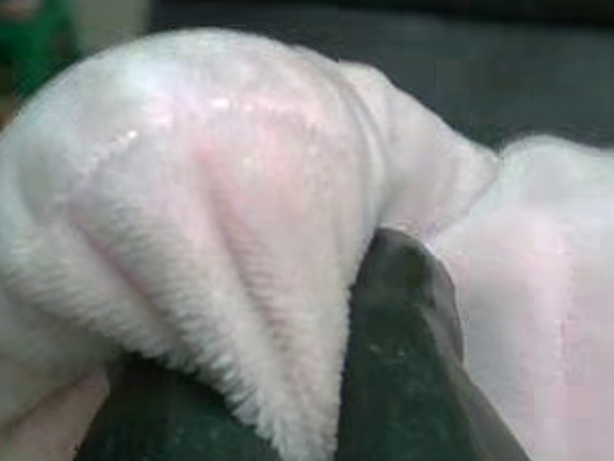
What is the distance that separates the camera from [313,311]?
0.07m

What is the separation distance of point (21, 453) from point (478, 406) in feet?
0.20

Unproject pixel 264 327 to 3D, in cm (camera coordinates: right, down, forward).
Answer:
(-0.3, 0.7, 6.2)

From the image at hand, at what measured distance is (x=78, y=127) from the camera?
0.218 feet

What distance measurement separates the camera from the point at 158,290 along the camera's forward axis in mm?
61

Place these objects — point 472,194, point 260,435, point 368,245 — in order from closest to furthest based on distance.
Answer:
point 260,435 < point 368,245 < point 472,194

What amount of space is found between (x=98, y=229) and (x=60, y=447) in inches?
1.66

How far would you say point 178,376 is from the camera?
6.2 centimetres

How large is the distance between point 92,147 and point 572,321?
0.07 m

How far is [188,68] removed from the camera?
7.1cm

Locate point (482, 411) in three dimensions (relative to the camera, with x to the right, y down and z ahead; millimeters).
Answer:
(13, 14, 65)

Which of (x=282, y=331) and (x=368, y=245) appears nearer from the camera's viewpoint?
(x=282, y=331)

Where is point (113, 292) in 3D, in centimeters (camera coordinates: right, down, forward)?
(-1.5, 0.5, 6.3)

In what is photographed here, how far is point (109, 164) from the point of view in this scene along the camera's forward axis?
0.206ft

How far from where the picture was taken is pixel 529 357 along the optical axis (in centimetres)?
10.8

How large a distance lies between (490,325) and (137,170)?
6.1 centimetres

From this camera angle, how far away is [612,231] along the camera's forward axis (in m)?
0.12

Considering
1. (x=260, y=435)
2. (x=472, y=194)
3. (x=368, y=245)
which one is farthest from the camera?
(x=472, y=194)

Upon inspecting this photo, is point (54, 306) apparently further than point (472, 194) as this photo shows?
No

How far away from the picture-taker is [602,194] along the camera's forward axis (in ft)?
0.43

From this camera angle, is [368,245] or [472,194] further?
[472,194]
